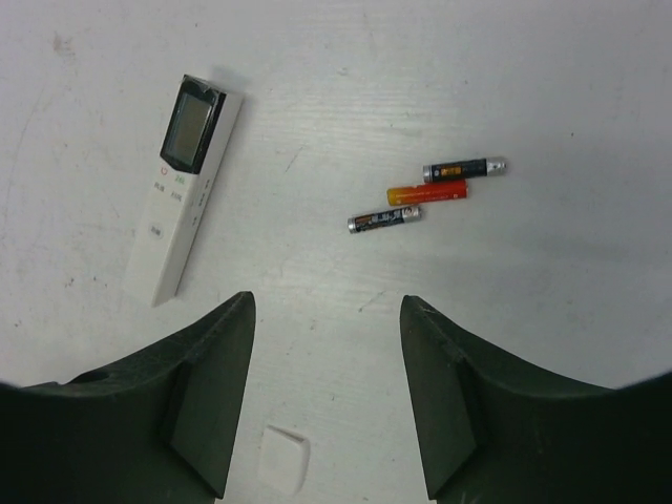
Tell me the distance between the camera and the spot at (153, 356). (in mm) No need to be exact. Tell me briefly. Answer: 86 millimeters or so.
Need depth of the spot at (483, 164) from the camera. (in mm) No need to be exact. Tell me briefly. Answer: Approximately 217 millimeters.
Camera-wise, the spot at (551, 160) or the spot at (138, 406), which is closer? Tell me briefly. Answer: Should be the spot at (138, 406).
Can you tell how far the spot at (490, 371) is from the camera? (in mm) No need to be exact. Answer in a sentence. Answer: That's 78 millimeters.
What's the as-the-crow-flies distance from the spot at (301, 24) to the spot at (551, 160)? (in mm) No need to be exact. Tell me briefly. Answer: 157 millimeters or so.
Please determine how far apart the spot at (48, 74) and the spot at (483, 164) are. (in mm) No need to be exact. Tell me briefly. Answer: Just about 302 millimeters.
